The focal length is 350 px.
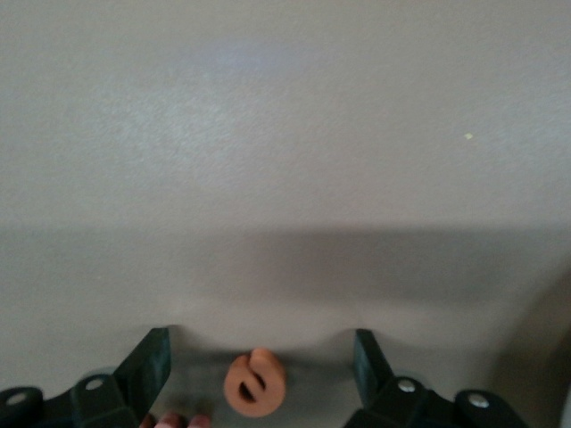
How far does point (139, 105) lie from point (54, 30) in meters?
0.05

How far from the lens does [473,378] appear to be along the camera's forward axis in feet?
0.47

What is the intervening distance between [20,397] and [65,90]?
0.393 feet

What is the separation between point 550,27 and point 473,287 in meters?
0.11

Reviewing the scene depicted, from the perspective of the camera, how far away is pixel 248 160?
0.15 meters

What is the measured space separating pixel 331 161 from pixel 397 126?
31 mm

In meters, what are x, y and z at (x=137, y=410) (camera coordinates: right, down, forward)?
(-0.052, 0.067, 0.118)

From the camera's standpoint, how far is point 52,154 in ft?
0.49

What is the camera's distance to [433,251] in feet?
0.47

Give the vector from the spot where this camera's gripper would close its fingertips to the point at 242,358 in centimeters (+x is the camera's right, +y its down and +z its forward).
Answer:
(-0.9, 0.1, -1.7)

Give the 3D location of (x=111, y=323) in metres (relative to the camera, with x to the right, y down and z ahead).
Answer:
(-0.079, 0.048, 0.153)

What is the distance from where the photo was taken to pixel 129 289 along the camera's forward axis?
0.498ft

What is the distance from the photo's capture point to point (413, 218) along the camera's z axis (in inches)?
5.63

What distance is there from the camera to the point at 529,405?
0.14 m

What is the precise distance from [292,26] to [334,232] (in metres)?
0.09

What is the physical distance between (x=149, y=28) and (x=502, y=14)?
0.475ft

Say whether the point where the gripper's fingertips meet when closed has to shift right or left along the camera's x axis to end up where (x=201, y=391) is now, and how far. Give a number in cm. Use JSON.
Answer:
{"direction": "left", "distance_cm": 2.8}

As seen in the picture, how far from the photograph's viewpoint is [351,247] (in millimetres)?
145

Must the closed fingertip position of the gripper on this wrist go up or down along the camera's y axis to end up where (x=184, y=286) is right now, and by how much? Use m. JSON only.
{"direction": "up", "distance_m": 0.029}

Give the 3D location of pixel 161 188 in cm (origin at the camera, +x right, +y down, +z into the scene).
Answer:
(-5.5, -1.2, 14.9)

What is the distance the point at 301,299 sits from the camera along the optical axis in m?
0.15

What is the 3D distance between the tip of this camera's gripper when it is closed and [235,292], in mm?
33
